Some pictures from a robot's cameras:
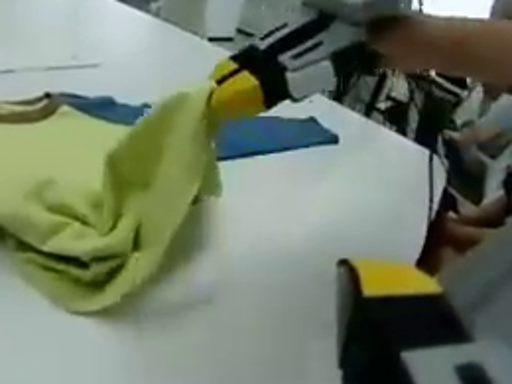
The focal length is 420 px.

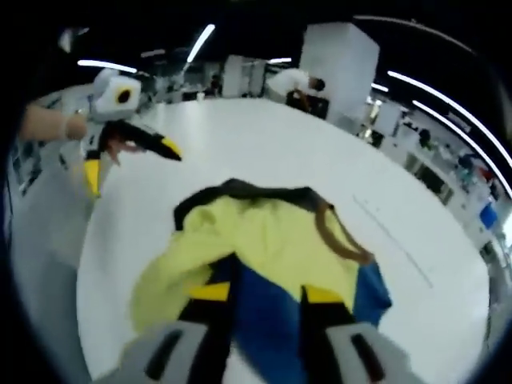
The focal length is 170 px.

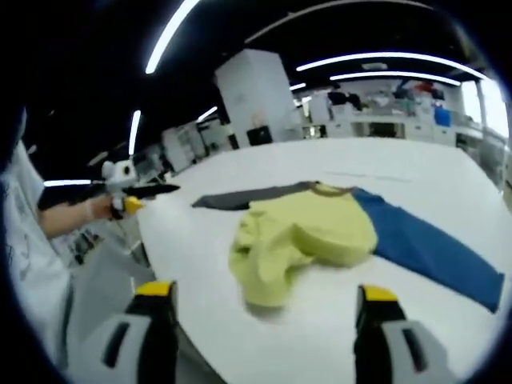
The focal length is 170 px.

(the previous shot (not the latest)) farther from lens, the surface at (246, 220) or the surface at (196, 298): the surface at (246, 220)
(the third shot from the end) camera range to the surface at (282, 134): 0.65 m
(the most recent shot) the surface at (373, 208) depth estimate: 0.31 m
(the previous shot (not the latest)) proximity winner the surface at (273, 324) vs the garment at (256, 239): the surface at (273, 324)
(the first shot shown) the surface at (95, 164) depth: 0.40 m
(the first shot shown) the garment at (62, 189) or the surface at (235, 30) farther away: the surface at (235, 30)
